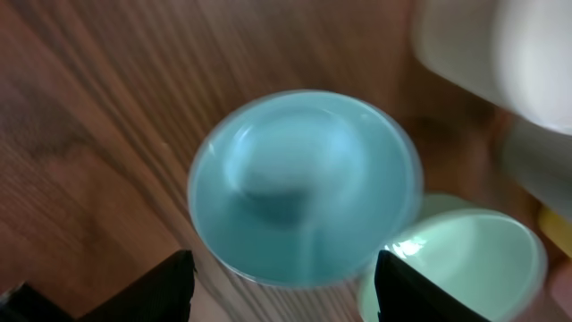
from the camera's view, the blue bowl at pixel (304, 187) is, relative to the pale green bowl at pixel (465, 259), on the left.
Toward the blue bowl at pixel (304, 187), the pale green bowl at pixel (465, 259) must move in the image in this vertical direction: up.
